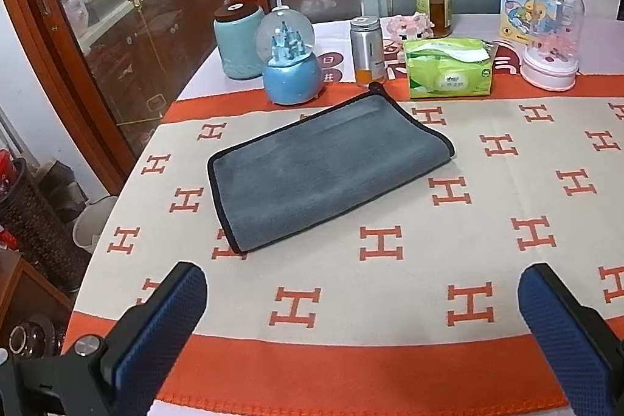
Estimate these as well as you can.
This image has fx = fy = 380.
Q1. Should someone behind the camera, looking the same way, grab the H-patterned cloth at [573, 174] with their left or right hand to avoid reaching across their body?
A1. right

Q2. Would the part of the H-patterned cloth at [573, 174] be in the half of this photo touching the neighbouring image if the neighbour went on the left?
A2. no

